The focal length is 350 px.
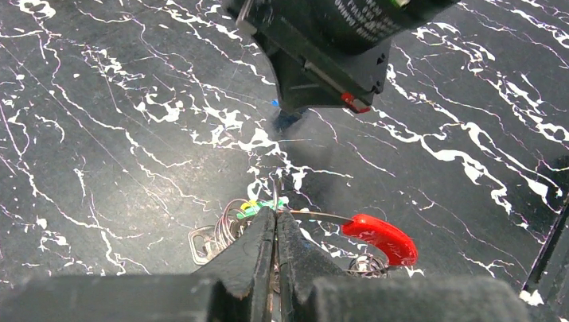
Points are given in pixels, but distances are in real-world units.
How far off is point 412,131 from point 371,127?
0.133 feet

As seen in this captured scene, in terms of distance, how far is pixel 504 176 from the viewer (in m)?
0.315

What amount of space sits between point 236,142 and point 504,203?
242mm

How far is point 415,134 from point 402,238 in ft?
0.564

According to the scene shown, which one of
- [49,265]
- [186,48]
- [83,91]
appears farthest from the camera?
[186,48]

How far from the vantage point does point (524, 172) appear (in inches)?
12.62

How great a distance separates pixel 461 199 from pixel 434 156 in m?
0.045

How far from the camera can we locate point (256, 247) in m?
0.096

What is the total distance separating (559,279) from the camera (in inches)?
10.81

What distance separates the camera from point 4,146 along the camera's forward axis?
0.279 meters

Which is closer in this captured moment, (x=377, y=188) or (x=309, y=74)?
(x=309, y=74)

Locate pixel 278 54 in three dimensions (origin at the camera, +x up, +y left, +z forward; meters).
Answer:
(0.065, 0.003, 0.214)

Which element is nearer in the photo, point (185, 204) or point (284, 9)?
point (284, 9)

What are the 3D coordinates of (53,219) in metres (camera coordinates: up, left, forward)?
(-0.044, 0.174, 0.253)

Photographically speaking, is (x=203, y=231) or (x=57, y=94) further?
(x=57, y=94)

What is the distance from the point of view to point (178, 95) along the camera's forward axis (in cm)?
32.3

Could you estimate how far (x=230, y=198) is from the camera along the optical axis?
27.7 centimetres

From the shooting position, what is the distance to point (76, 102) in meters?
0.308

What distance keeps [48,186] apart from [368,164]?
26.4 cm

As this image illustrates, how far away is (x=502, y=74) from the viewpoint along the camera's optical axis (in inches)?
15.12

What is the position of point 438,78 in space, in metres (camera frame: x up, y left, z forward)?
(0.088, -0.164, 0.370)

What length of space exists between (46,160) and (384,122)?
299 mm

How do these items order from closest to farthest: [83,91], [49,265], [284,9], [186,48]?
[284,9], [49,265], [83,91], [186,48]
